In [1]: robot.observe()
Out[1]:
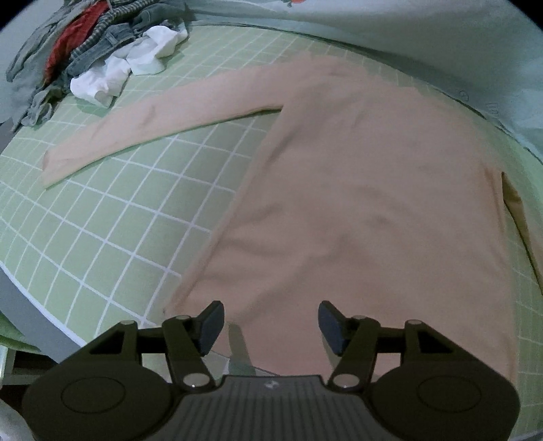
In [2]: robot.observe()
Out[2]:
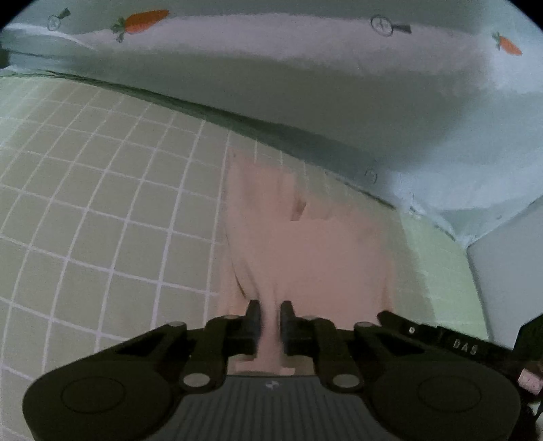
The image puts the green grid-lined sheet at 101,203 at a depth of 168 millimeters.
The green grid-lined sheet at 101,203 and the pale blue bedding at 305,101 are 245 millimeters apart.
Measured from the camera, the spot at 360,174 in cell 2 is 394 millimeters away.
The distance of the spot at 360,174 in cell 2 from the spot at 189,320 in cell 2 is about 349 millimeters.
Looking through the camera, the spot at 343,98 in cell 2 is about 258 millimeters away.
